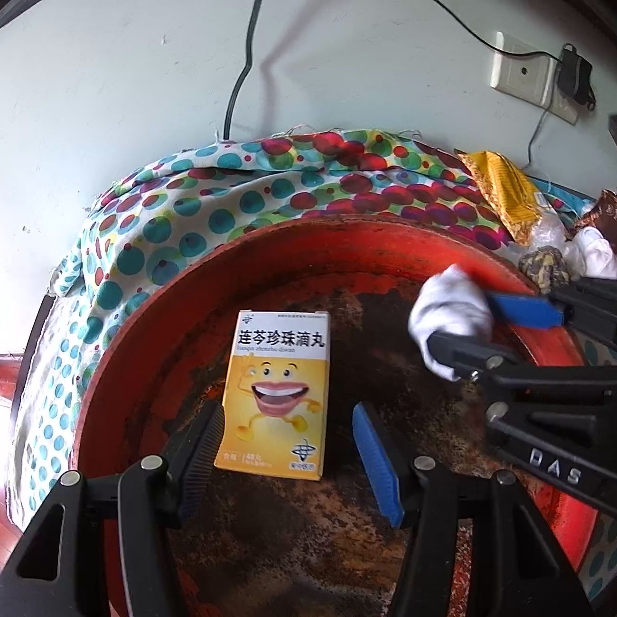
### What's the minimum gripper opening that fits around the box?
2.0 inches

### How far is the yellow packet located at (507,189) from the box located at (277,373)?
11.4 inches

### What's the camera depth reading for the yellow packet located at (507,189)?
8.3 inches

### How far does the camera sit from the box?
5.7 inches

